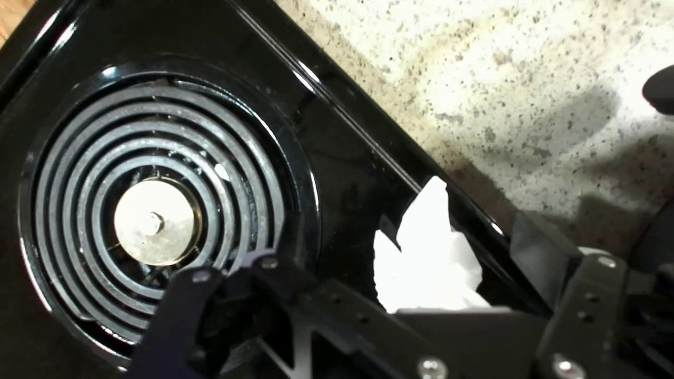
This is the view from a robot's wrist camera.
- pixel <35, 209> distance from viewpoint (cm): 29.5
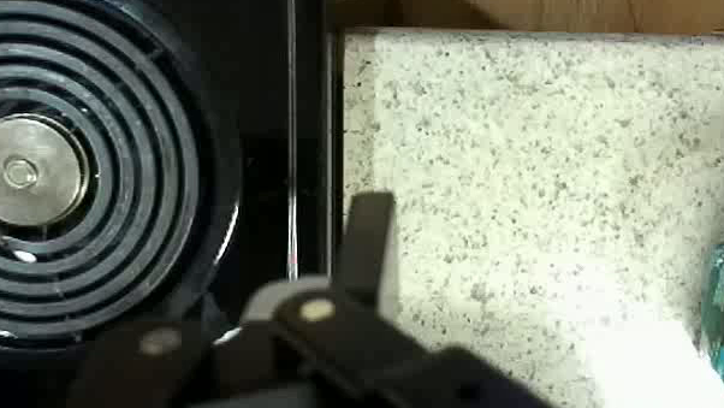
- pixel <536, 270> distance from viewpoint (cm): 57.0
